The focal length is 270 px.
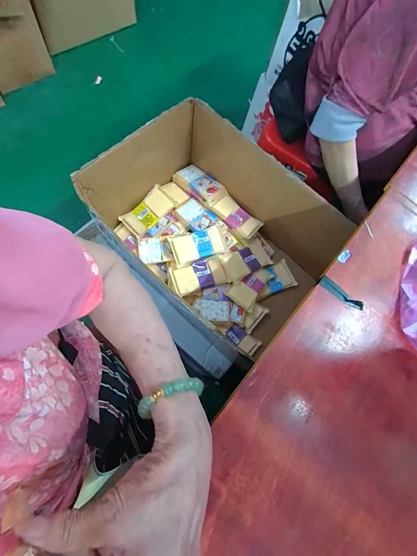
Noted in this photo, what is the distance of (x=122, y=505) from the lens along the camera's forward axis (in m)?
0.169

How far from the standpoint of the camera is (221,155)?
27.26 inches

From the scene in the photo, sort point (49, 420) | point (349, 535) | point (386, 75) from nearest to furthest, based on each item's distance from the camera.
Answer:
point (49, 420) < point (349, 535) < point (386, 75)

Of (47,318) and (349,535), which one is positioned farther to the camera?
(349,535)

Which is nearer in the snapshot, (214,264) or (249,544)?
(249,544)

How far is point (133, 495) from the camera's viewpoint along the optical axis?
6.72 inches

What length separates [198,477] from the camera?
183mm

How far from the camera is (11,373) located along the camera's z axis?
192 mm

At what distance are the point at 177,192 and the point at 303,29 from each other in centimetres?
64.5

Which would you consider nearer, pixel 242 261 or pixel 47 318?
pixel 47 318

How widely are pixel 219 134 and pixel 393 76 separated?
0.348 m

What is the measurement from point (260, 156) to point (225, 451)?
1.878 feet

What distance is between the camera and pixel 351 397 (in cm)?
32.3

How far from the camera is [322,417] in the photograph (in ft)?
1.020

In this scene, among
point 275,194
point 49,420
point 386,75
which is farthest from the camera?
point 275,194

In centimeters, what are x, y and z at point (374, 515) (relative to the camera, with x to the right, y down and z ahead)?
(17.0, 24.4, 27.7)

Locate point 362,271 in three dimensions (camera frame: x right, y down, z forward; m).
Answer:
(0.216, -0.009, 0.380)

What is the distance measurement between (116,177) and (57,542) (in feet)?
1.946

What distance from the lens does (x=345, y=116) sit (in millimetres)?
474

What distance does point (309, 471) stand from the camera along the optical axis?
0.287m

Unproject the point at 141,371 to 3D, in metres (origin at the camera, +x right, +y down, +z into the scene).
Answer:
(-0.056, 0.078, 0.225)

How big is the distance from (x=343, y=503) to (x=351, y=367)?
13.9 centimetres

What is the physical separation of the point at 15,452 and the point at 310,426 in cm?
27.9
